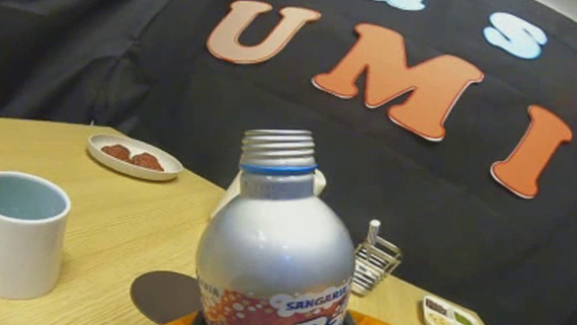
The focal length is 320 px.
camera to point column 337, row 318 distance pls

Point column 337, row 318 sits about 4.4 in away.

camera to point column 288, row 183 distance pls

Point column 288, row 183 sits about 4.2 in away.

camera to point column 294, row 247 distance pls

Point column 294, row 247 sits about 3.9 in away.

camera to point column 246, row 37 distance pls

Point column 246, row 37 sits about 32.9 in away.

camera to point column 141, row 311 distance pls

Point column 141, row 311 sits about 8.7 in away.

